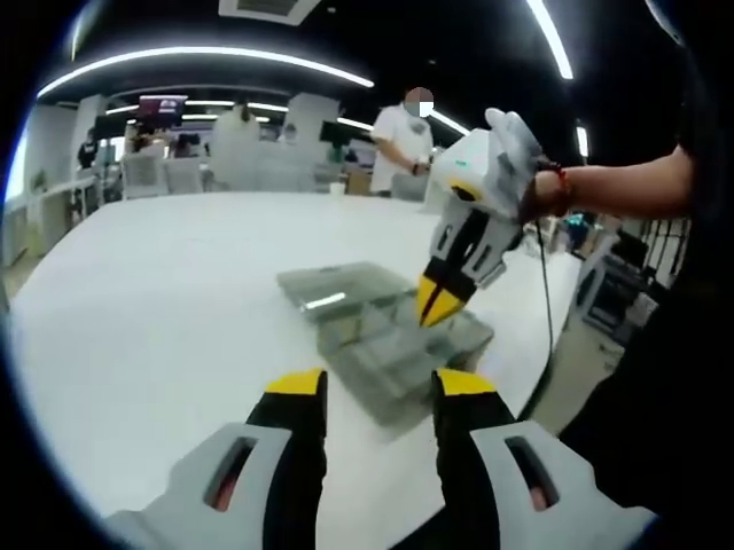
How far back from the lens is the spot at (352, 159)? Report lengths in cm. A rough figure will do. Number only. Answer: 421
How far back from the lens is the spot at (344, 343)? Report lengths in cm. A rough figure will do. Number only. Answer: 26
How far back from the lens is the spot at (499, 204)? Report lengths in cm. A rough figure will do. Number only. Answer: 16
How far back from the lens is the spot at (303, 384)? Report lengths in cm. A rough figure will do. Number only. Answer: 9
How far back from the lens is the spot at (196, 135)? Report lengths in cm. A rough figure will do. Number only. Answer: 306
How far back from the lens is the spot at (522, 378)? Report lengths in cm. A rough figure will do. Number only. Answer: 24
